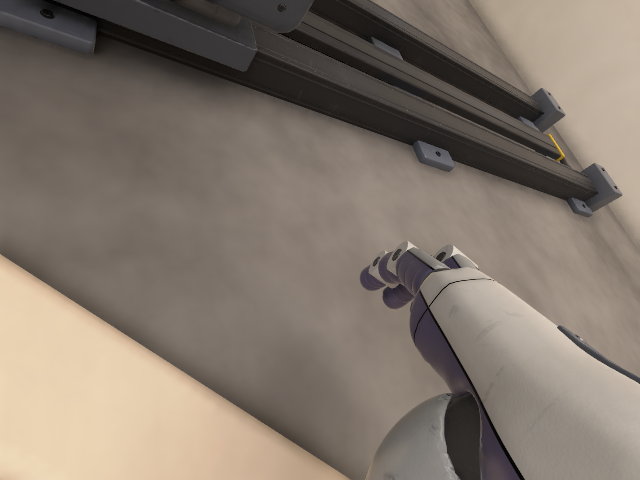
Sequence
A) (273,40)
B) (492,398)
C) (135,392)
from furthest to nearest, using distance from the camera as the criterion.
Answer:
(273,40) → (135,392) → (492,398)

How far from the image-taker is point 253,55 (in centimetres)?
33.3

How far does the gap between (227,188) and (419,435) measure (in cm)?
24.9

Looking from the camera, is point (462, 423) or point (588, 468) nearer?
point (588, 468)

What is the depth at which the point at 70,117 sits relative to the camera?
265 mm

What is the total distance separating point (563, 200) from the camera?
2.458ft

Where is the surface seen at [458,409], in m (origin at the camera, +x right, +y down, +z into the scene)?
(0.031, 0.038, 0.091)

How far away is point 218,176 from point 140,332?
0.13 metres

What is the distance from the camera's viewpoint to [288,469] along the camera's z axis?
20.2cm

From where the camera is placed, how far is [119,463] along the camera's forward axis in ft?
0.55

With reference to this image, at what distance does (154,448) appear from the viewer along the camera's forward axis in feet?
0.58

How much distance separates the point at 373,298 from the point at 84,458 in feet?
0.73

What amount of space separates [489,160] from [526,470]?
0.57m

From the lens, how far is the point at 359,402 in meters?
0.27

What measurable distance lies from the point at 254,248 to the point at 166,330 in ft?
0.29

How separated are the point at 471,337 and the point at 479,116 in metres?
0.63

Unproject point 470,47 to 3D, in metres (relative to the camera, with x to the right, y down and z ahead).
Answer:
(0.355, -0.453, 0.972)

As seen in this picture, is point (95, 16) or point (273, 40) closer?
point (95, 16)

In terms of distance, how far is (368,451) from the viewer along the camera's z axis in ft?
0.84

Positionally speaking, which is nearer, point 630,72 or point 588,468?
point 588,468

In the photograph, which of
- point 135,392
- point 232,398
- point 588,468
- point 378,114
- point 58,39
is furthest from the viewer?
point 378,114

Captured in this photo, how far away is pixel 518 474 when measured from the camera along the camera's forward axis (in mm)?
70

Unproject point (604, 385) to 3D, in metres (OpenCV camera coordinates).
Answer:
(0.051, 0.026, 0.074)
